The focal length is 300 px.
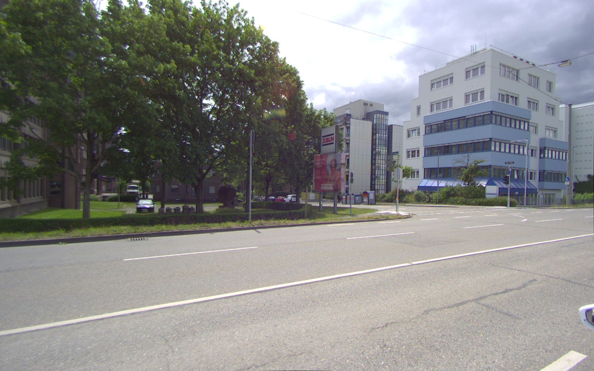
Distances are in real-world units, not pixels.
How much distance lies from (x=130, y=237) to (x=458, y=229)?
11.2 meters

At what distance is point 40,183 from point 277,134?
26519 millimetres

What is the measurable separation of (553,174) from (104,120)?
216 ft

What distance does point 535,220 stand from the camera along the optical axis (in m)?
14.6

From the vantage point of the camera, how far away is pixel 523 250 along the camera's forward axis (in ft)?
23.8

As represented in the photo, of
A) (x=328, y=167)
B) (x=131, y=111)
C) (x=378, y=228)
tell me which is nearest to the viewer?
(x=378, y=228)

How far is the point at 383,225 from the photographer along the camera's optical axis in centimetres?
1229

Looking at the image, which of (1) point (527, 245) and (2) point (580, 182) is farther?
(2) point (580, 182)

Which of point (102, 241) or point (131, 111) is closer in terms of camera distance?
point (102, 241)

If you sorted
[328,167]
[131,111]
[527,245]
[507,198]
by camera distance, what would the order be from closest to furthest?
[527,245] < [131,111] < [328,167] < [507,198]

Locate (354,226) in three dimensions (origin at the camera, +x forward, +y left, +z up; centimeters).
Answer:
(1199, -216, -148)

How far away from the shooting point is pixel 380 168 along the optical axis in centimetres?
7408

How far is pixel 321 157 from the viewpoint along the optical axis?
25554 millimetres

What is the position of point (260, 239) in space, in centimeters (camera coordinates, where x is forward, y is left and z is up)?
(877, 112, -144)

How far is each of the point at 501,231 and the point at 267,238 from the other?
8086mm

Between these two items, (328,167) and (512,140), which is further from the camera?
(512,140)

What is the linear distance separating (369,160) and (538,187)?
33.2m

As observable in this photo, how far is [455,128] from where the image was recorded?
155 feet

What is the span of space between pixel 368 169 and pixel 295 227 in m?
63.2

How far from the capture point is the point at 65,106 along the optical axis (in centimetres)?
1197

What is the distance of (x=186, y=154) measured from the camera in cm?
1726

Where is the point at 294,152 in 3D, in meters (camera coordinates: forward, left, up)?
(25.08, 0.34, 2.77)

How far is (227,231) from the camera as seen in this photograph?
34.3 ft
